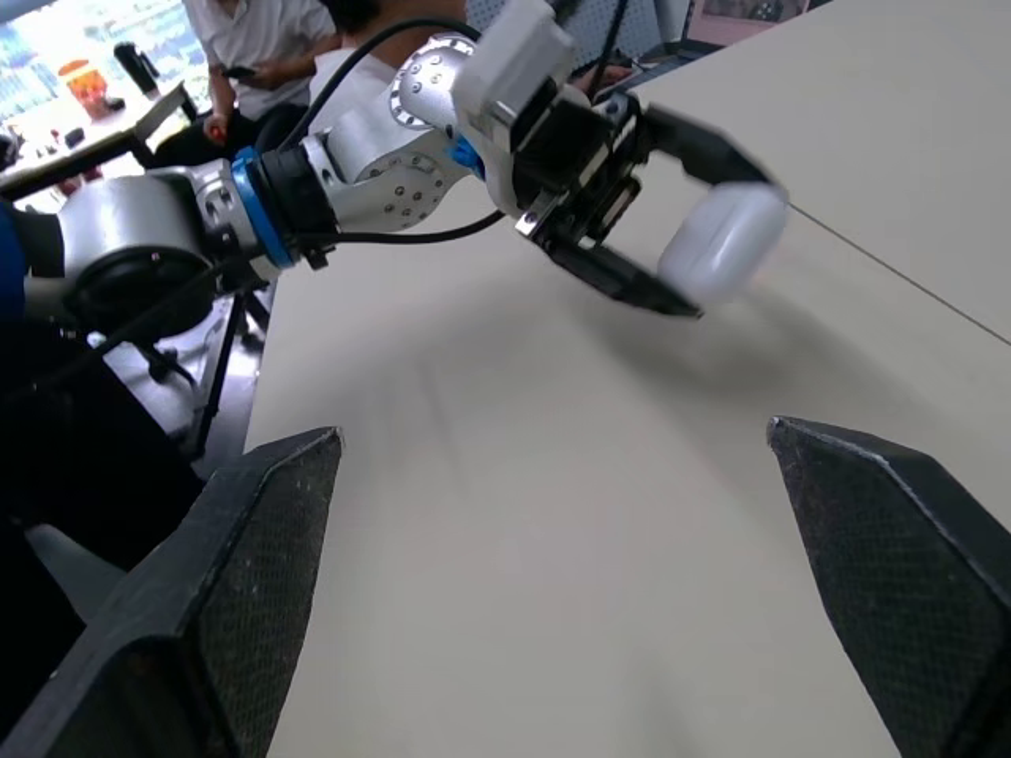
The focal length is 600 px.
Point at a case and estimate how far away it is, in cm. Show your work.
Location: (722, 240)
Endpoints: (682, 295), (765, 185)
Span in pixels = sqrt((765 - 682)^2 + (295 - 185)^2) = 138 px
Physical span ≈ 5.3 cm
Depth = focal length * physical span / span in pixels = 600 * 5.3 / 138 = 23.0 cm
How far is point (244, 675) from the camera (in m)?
0.06
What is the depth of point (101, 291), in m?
0.28
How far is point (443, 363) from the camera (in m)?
0.40
